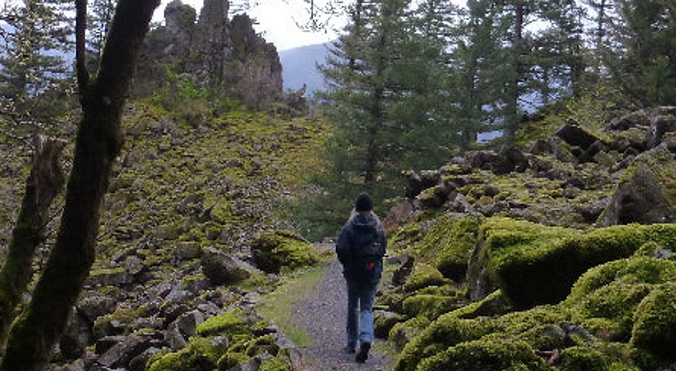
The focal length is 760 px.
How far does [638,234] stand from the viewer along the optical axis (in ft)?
24.4

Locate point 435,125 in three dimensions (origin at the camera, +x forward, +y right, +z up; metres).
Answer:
(24.75, 3.10, 1.90)

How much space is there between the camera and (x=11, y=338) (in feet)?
22.1

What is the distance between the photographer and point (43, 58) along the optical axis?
10.4 meters

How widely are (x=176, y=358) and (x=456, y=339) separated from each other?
6.66 m

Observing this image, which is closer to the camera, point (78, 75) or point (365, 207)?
point (78, 75)

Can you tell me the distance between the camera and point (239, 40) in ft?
158

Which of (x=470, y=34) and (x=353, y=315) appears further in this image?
(x=470, y=34)

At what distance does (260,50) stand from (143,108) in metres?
9.66

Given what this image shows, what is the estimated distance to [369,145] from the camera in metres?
24.9

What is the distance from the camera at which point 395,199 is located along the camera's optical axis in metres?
23.3

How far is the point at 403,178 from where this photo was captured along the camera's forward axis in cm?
2468

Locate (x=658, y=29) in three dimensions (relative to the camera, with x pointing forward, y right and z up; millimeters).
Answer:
(20544, 8368, 4039)

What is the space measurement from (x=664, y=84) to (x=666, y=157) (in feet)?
35.5

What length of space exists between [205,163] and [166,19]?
53.0 ft

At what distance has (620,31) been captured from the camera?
22999 mm

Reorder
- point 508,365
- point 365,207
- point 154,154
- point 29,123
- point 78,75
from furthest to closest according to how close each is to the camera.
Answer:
point 154,154
point 365,207
point 29,123
point 78,75
point 508,365

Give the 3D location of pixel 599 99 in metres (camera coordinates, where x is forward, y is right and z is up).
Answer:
(27.23, 9.12, 2.96)

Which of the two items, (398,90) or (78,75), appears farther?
(398,90)

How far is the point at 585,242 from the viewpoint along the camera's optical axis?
7419 mm

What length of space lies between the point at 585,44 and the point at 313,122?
1584 cm

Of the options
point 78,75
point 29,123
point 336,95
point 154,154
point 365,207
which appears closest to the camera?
point 78,75

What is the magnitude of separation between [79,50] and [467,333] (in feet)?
12.8
